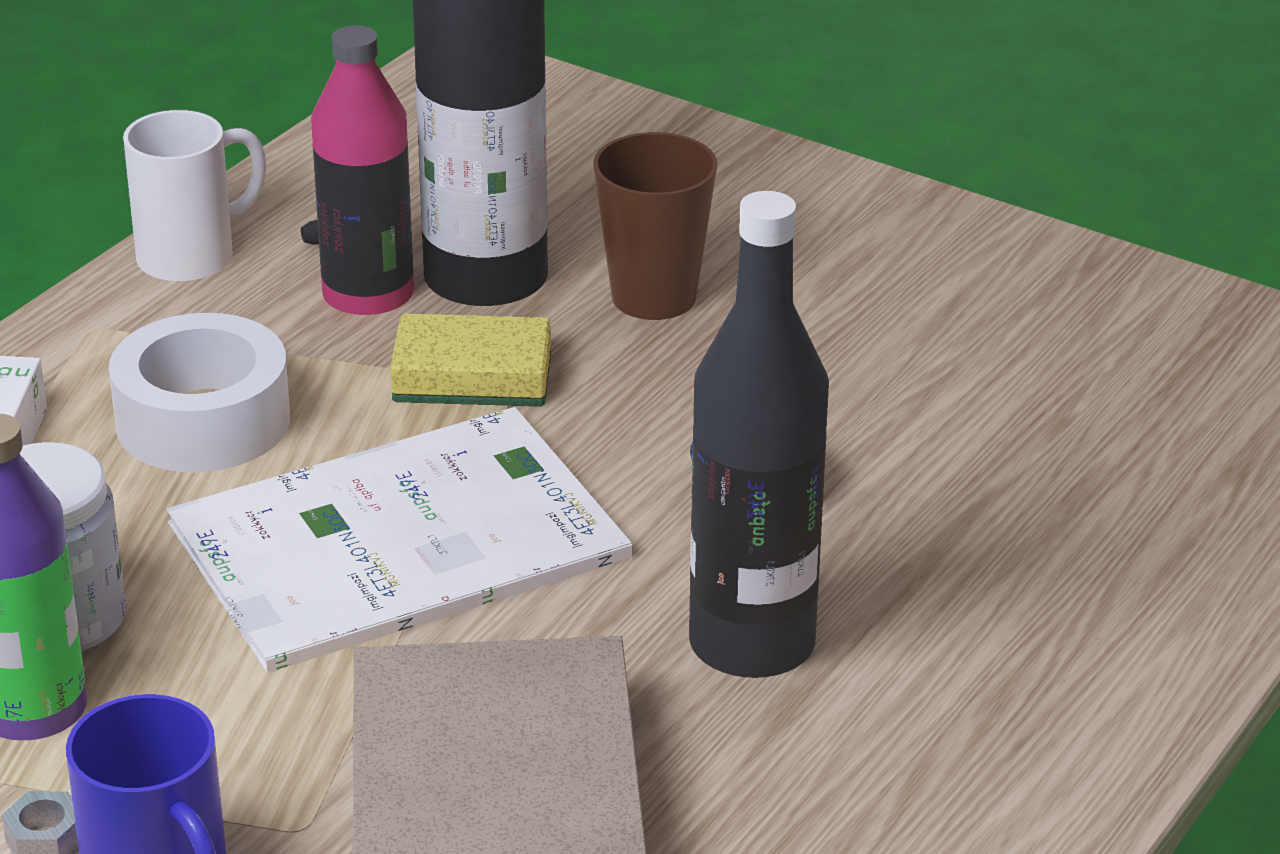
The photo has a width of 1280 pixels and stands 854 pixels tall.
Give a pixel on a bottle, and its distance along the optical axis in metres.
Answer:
[362,182], 2.029 metres

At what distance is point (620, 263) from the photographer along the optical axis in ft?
6.78

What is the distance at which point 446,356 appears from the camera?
6.548 ft

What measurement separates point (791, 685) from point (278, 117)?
191.2 cm

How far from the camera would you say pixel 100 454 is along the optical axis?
1953 mm

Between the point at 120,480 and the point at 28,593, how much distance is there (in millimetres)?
269

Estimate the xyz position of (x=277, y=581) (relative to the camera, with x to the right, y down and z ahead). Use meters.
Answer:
(-0.220, 0.094, 1.828)

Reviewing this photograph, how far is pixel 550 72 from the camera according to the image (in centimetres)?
237.7

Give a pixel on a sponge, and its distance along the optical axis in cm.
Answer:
[471,360], 199.2 cm

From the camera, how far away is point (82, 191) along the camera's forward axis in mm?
3398

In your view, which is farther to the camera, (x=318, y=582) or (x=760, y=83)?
(x=760, y=83)

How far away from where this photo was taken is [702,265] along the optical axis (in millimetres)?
2146

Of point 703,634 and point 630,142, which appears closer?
point 703,634

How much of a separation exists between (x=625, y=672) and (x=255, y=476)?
0.34 metres

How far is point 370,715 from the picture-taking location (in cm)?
167.9

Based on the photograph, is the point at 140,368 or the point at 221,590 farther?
the point at 140,368

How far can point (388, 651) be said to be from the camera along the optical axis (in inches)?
67.91

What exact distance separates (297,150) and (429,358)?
0.35m

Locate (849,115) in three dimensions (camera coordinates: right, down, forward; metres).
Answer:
(0.247, -0.367, 3.552)
